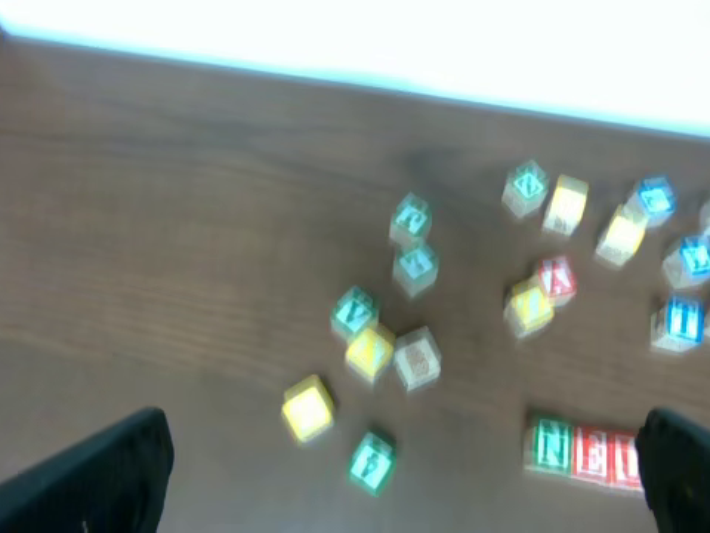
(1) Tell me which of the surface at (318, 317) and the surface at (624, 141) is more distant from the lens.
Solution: surface at (624, 141)
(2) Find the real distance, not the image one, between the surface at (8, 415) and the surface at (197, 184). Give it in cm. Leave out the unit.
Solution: 25.7
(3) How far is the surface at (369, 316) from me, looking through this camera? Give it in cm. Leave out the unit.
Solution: 40.6
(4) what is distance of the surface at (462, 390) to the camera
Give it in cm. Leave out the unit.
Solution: 40.6
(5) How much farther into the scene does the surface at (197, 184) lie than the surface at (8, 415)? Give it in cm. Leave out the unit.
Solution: 9.1
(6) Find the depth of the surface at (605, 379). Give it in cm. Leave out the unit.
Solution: 40.2
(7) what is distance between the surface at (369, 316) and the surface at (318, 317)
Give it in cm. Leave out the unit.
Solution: 5.6
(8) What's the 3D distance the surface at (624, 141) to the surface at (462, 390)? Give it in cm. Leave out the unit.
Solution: 33.9
